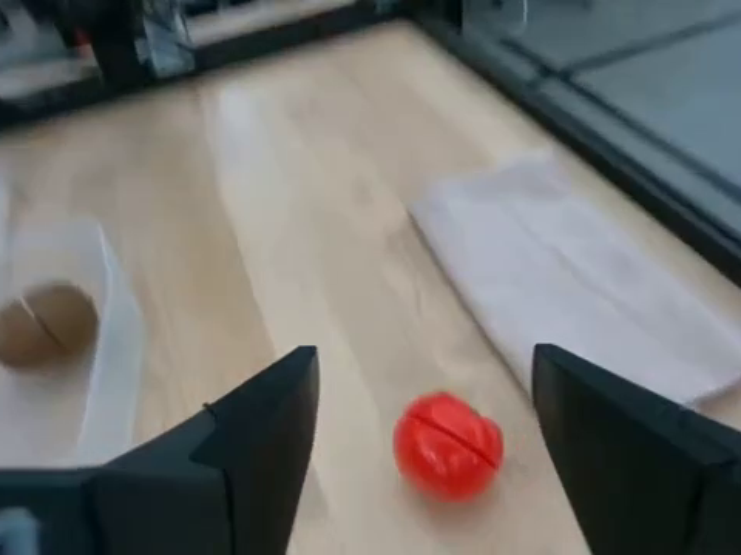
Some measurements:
In image terms, is the small red tomato left of the end effector? No.
In image terms, is the brown kiwi left of the end effector? Yes.
I'd like to know the vertical offset, gripper frame, from my fingers' line to the small red tomato. Tell me briefly. Roughly 96 mm down.
